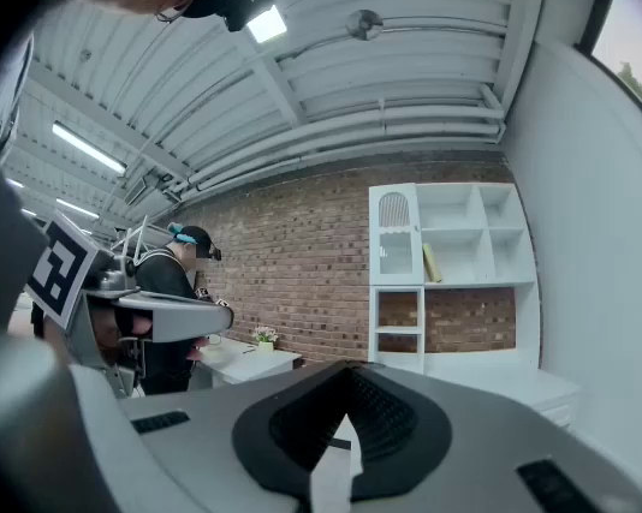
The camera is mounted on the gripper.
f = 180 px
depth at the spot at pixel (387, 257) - 98.9cm
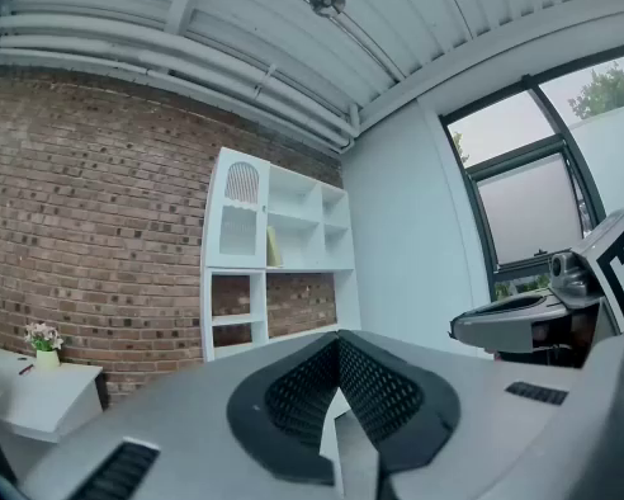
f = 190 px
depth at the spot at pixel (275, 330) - 130.7cm
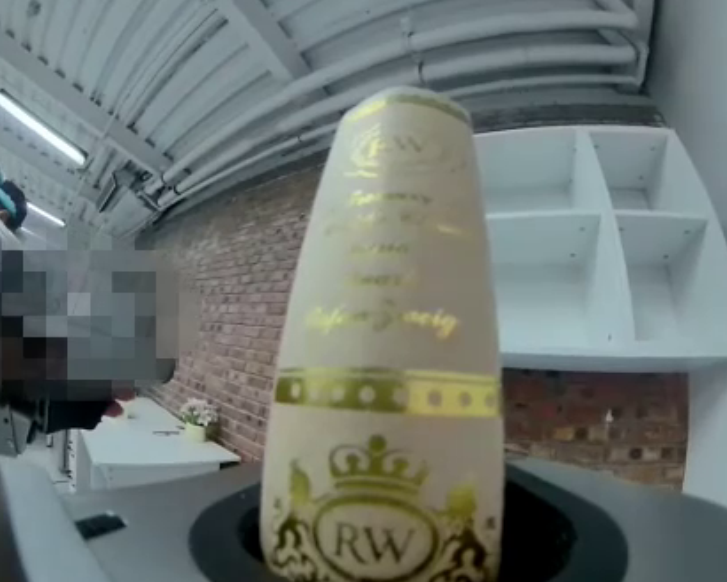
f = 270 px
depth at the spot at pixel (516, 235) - 61.1cm
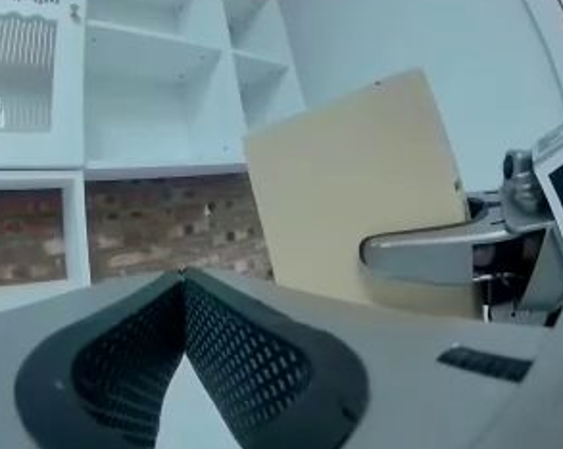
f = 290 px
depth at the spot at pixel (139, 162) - 53.0cm
